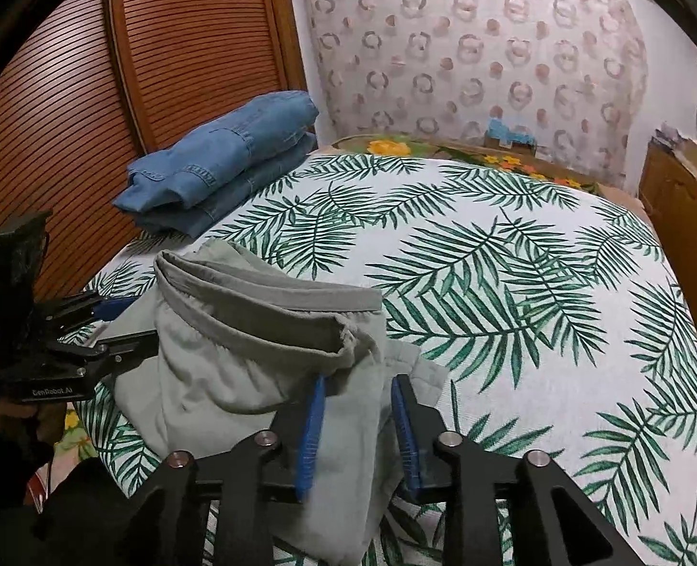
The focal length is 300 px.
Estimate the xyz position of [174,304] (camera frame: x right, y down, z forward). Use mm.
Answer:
(-118, 12, 185)

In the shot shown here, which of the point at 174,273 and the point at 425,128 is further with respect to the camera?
the point at 425,128

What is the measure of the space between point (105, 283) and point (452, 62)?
2.098m

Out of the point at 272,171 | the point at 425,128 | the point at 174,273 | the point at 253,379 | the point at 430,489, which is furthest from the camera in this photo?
the point at 425,128

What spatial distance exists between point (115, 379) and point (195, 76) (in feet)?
3.191

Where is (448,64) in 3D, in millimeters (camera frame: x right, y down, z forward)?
(626, -1431, 1532)

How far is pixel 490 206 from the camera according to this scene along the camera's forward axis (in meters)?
0.296

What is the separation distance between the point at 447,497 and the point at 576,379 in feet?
0.457

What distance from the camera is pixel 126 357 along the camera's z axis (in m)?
0.164

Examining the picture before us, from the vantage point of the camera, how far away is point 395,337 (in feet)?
0.614

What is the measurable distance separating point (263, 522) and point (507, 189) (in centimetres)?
38.5

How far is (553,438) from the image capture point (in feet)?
0.396

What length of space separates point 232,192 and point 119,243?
54.6 cm

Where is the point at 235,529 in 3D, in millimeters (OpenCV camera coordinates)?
(-24, 51, 46)

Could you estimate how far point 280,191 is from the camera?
38.4 cm

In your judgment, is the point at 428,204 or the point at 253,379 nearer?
the point at 253,379

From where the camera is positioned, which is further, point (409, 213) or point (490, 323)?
point (409, 213)

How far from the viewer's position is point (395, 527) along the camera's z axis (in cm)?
10.5

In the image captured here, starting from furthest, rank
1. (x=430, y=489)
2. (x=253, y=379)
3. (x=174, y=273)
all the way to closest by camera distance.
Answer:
1. (x=174, y=273)
2. (x=253, y=379)
3. (x=430, y=489)

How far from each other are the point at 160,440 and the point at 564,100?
88.08 inches

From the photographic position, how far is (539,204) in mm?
295

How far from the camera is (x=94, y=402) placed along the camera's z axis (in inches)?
6.89

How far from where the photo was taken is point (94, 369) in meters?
0.143
